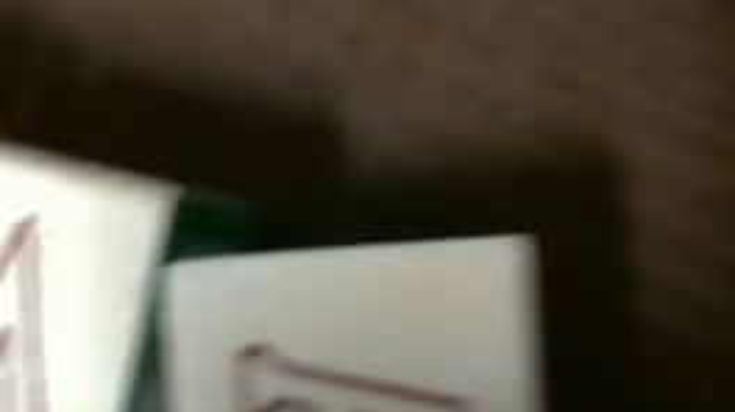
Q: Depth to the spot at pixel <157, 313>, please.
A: Looks like 7.5 centimeters.
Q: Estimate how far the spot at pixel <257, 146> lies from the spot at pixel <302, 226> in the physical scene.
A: I'd say 1.0 centimeters.
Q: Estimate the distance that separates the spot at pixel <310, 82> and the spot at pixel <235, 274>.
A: 3.7 centimeters
